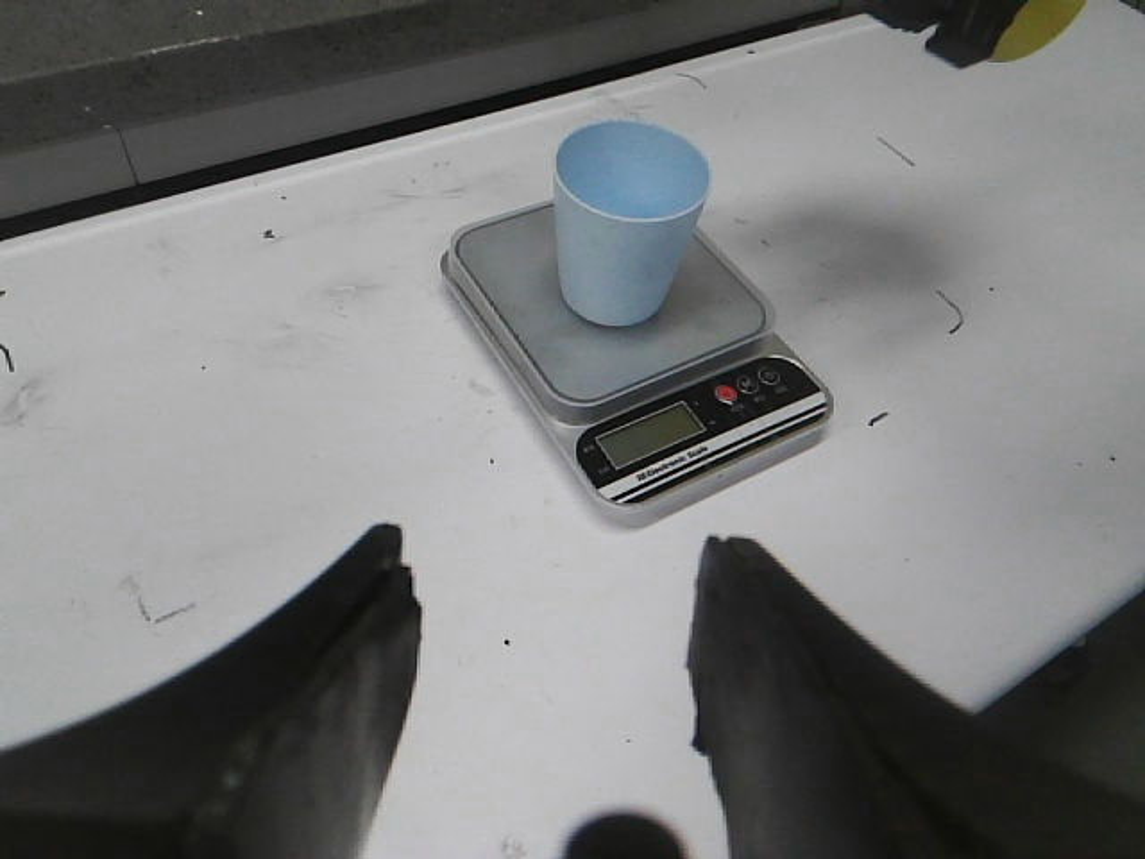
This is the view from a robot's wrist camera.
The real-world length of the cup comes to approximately 10.0 centimeters.
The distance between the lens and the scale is 44.7 centimeters.
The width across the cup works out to 6.6 centimeters.
